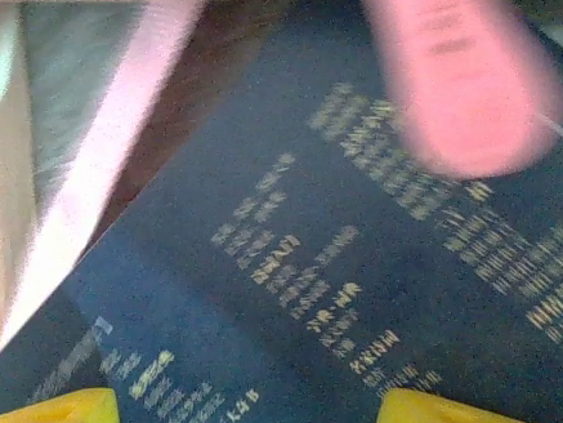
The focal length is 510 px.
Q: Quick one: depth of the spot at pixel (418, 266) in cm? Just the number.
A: 8.6
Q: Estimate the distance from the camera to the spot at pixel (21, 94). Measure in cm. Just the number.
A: 11.6
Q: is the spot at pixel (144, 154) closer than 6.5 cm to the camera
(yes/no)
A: No.
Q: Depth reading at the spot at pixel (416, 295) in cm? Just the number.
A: 8.6
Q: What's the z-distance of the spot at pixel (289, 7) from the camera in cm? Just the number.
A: 8.8
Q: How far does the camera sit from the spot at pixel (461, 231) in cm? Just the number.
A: 8.5
